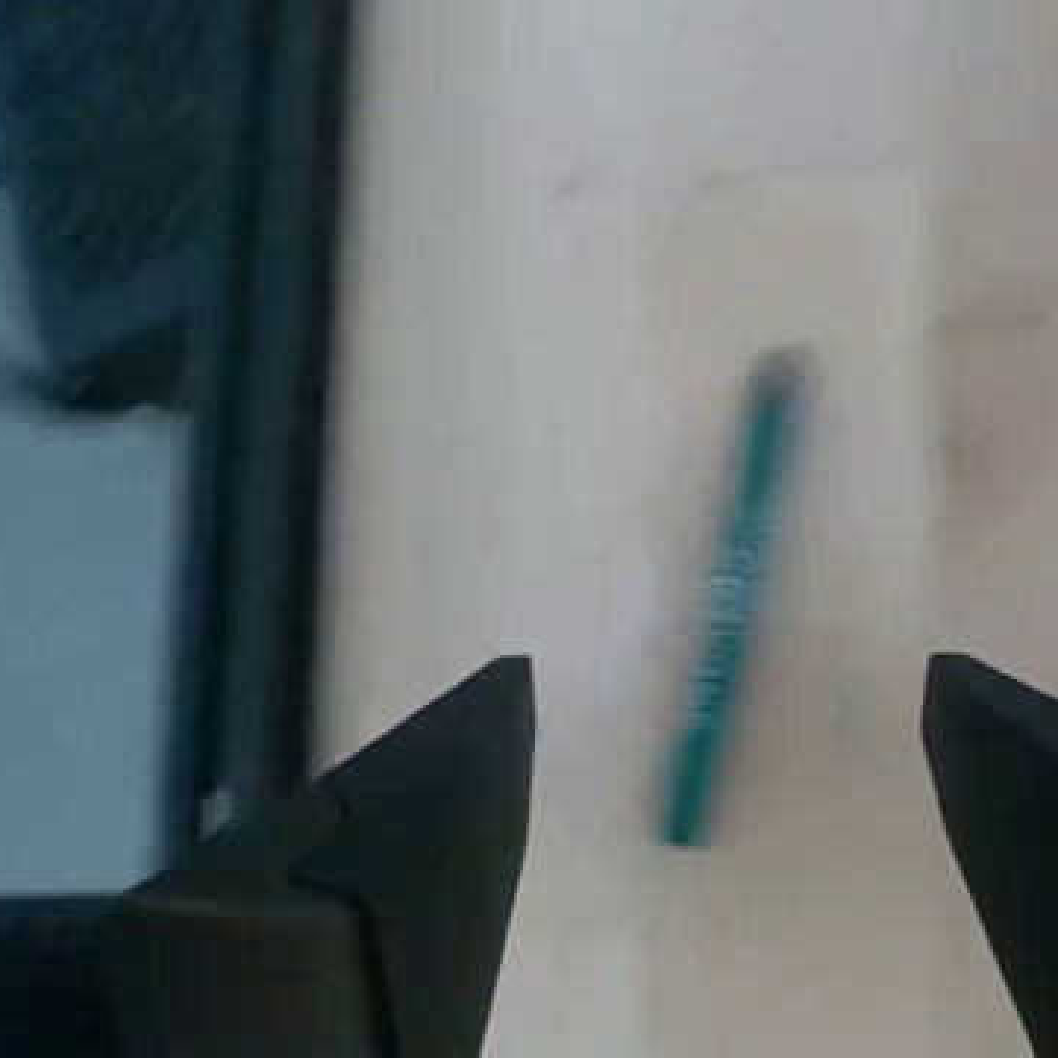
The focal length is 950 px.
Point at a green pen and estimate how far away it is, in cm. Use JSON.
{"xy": [727, 589], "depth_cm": 17.7}
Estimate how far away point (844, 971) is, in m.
0.163
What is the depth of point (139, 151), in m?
0.212
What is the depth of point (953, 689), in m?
0.098
